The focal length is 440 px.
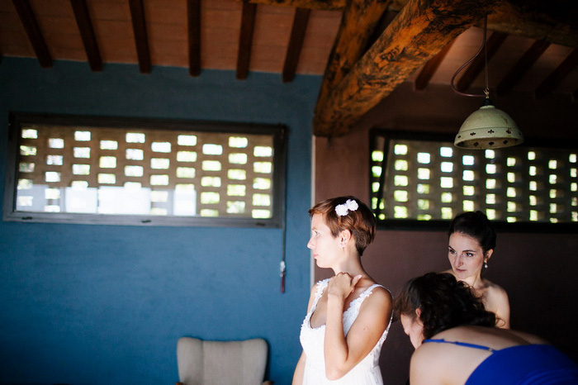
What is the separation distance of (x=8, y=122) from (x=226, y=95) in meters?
1.99

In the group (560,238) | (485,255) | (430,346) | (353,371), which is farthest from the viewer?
(560,238)

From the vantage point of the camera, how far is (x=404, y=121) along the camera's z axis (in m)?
4.36

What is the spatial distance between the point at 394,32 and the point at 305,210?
2233mm

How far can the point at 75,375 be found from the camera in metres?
3.89

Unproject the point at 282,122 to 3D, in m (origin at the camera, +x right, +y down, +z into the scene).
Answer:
(-0.06, -0.68, 4.28)

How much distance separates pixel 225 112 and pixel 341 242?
8.41ft

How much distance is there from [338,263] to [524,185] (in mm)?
3210

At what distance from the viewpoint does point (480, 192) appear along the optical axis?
4.32m

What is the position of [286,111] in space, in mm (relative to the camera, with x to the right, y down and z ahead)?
(-20, -799, 4293)

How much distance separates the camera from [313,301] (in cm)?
221

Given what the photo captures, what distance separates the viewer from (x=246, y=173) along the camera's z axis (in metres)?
4.17

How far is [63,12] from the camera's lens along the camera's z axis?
369 cm

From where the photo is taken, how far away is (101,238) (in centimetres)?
401

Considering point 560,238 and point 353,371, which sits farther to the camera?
point 560,238

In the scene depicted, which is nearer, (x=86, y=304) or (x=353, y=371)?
(x=353, y=371)

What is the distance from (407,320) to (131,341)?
304cm

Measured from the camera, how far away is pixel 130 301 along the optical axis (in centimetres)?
398

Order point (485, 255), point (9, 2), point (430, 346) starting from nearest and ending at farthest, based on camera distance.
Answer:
point (430, 346) < point (485, 255) < point (9, 2)

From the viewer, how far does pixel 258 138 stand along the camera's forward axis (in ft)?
13.9

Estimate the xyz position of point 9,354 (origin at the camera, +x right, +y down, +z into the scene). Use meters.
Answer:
(-2.46, 1.43, 3.85)

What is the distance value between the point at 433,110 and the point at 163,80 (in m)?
2.69

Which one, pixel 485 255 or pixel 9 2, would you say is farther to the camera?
pixel 9 2
